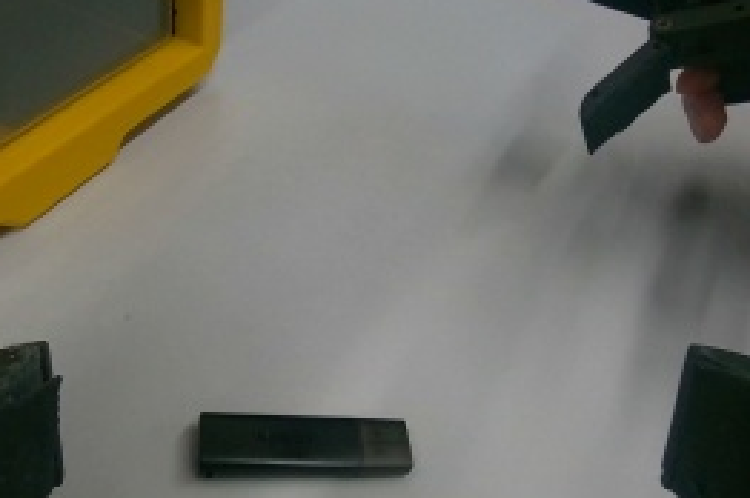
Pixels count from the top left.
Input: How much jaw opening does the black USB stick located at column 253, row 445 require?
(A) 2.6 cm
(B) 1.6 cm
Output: B
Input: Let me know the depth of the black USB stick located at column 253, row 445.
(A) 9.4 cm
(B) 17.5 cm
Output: B
